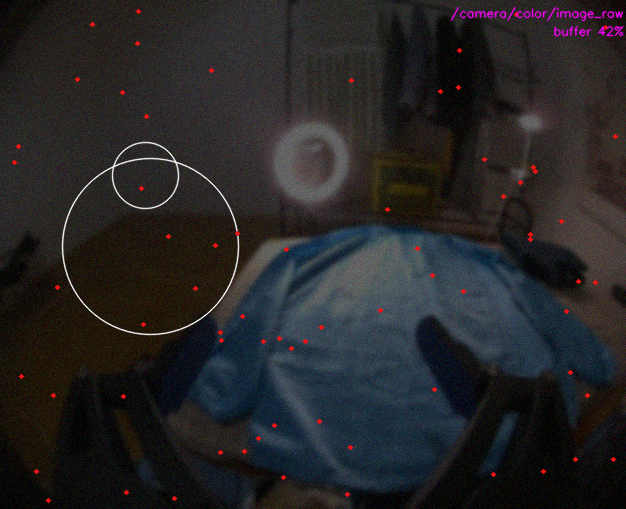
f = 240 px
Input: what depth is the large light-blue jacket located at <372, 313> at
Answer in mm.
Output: roughly 472 millimeters
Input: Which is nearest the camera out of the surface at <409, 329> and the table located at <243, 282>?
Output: the surface at <409, 329>
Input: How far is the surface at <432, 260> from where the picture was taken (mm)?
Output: roughly 624 millimeters
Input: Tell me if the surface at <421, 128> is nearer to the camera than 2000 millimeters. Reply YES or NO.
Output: YES
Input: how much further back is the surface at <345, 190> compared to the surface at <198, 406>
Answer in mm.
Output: roughly 1005 millimeters
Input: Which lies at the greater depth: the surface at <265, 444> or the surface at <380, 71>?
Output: the surface at <380, 71>
